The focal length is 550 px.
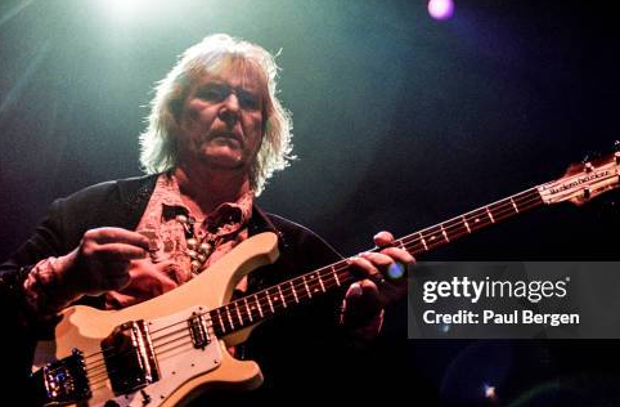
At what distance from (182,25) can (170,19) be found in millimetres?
65

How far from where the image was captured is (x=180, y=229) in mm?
2112

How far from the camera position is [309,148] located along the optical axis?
2.73 metres

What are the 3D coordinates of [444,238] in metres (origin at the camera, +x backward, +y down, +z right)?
(-1.94, 0.13, 0.48)

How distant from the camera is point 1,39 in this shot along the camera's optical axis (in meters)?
2.82

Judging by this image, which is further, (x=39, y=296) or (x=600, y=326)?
(x=600, y=326)

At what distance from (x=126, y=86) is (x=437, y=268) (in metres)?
1.77

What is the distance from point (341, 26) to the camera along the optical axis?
2.83 metres

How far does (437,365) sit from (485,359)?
210 millimetres

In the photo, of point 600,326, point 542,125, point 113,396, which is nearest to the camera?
point 113,396

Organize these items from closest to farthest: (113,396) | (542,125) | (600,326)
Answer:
(113,396)
(600,326)
(542,125)

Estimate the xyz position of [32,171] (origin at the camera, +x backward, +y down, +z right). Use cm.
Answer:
(-267, -15, -131)

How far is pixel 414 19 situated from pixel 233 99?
108 centimetres

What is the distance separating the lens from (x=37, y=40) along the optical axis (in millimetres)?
2824

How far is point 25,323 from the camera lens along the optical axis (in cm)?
185

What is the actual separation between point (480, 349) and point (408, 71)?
54.9 inches

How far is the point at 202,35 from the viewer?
9.32ft

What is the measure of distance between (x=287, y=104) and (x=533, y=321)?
1545 millimetres

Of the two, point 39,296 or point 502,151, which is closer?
point 39,296

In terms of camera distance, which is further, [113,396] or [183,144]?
[183,144]

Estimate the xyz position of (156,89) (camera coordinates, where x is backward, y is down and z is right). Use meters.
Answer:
(-2.74, -0.56, -0.75)

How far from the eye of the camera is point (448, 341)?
2.43m

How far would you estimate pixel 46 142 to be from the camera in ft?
8.88
